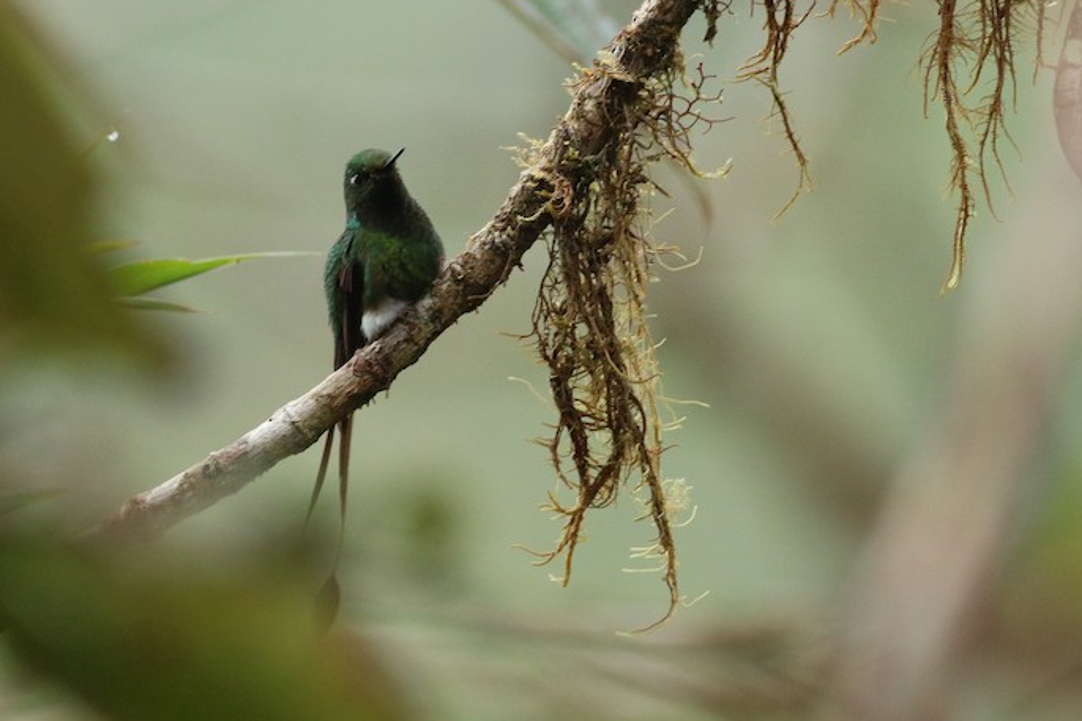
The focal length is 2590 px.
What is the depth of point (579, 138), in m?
0.555
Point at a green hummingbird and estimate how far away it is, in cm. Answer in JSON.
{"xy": [374, 278], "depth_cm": 69.8}
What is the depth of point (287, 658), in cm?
30.2
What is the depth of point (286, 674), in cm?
30.2
